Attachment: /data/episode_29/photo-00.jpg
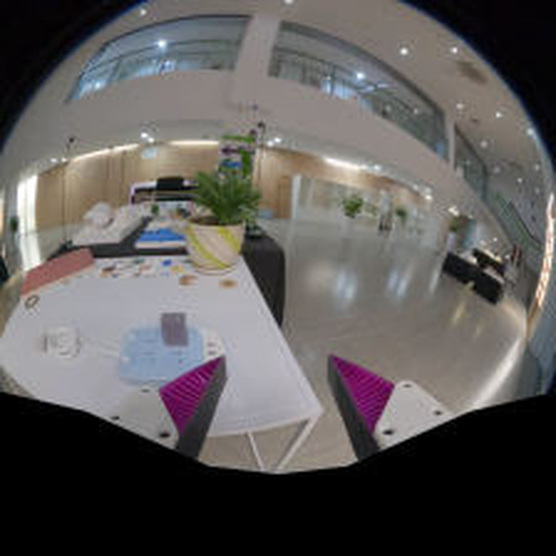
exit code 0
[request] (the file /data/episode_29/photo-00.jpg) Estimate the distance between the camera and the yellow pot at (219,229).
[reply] Depth: 52.9 centimeters.
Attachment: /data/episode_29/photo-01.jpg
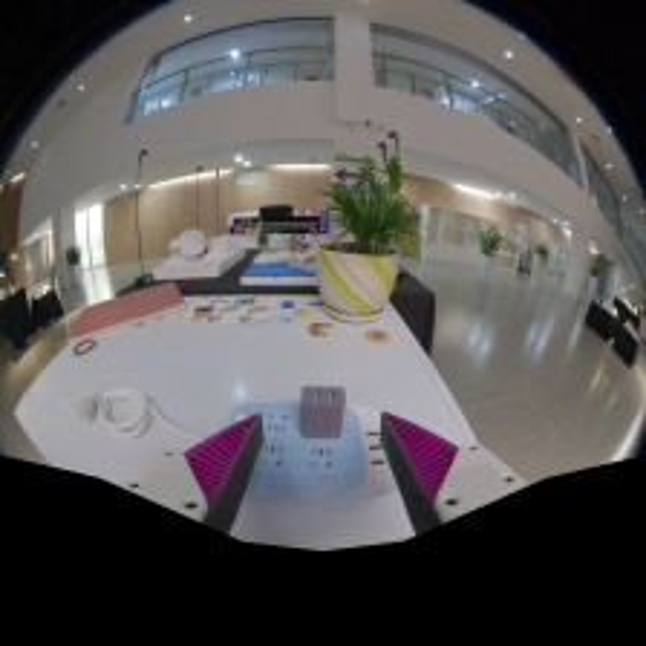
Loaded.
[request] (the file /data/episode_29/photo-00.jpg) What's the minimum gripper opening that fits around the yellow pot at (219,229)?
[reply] Looks like 15.3 centimeters.
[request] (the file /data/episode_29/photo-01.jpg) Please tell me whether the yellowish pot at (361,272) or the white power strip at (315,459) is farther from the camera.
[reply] That's the yellowish pot.
